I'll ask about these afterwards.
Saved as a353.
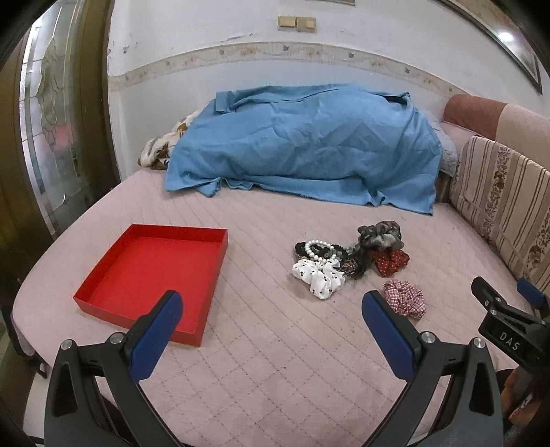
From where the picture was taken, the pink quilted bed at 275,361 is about 229mm away.
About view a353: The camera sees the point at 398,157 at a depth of 594mm.
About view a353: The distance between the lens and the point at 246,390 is 194mm.
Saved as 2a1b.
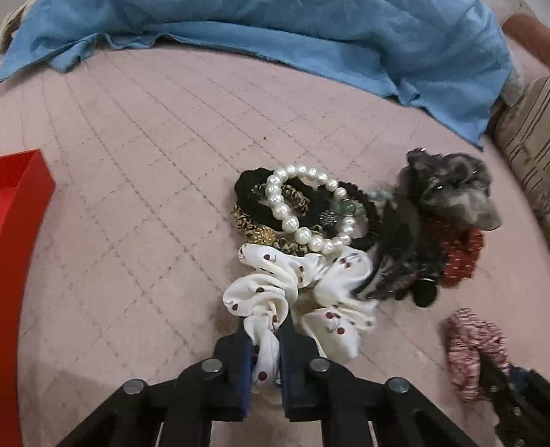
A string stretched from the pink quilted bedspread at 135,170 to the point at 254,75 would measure 195mm.
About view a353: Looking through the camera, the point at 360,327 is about 271mm away.
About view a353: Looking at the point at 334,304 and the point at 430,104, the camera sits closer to the point at 334,304.
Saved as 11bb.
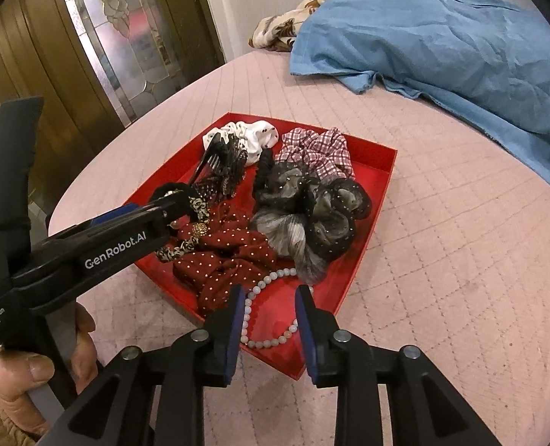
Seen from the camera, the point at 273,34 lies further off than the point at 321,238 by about 359mm.
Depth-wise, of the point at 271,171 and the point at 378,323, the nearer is the point at 378,323.
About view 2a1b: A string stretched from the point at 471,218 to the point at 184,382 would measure 208mm.
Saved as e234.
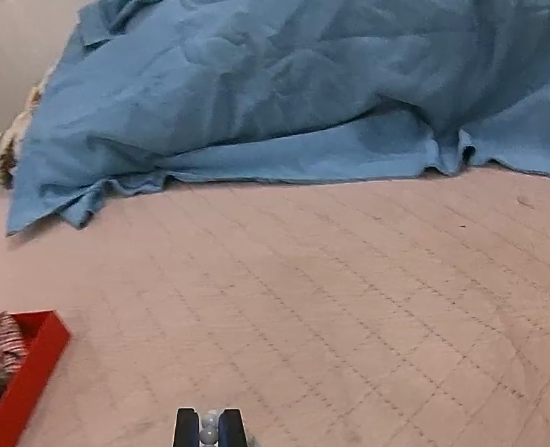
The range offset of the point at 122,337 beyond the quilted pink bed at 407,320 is 46mm.
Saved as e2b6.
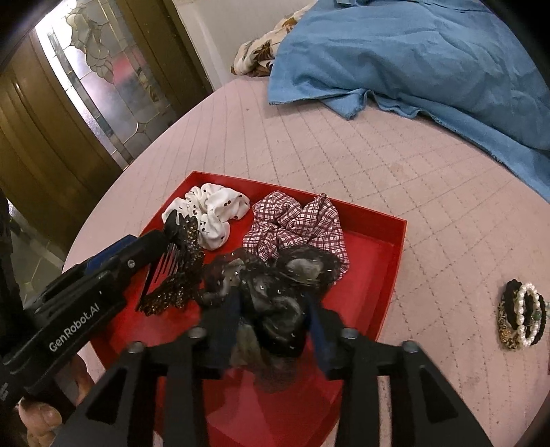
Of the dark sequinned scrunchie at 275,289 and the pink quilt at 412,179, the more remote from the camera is the pink quilt.
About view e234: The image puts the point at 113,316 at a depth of 377mm.
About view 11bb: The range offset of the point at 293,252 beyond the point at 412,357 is 108mm.
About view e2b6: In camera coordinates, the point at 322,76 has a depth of 317mm.
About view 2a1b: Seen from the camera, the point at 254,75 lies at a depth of 272mm.
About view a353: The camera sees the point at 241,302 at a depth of 312mm.
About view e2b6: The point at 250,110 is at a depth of 377mm.
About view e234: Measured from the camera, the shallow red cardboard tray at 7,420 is 255mm away.
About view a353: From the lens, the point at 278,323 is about 282mm away.
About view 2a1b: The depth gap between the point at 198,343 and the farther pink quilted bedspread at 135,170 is 45mm.
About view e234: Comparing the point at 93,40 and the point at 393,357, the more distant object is the point at 93,40.
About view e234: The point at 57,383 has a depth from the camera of 313mm.
